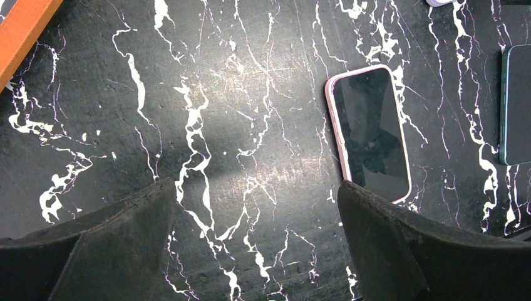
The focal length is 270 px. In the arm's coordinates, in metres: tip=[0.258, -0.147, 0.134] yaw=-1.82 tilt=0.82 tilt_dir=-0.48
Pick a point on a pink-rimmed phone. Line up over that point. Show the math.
Pink-rimmed phone: pixel (369, 132)
Where the gripper would land: (228, 161)
Error right in the image ≈ 0.146 m
Error up in the image ≈ 0.029 m
Image right, in the arm's axes = (cos(yaw), sin(yaw)) = (cos(-1.82), sin(-1.82)) = (-0.247, -0.969)
Image up, in the arm's axes = (-sin(yaw), cos(yaw)) = (0.969, -0.247)
Move = error right × image right + error up × image up = 0.146 × (-0.247, -0.969) + 0.029 × (0.969, -0.247) = (-0.008, -0.149) m
Goal = tip + move = (0.258, -0.147) + (-0.008, -0.149) = (0.250, -0.296) m
Distance to move = √((-0.008)² + (-0.149)²) = 0.149 m
Lined up already (within 0.02 m)? 0.149 ≥ 0.02, so no
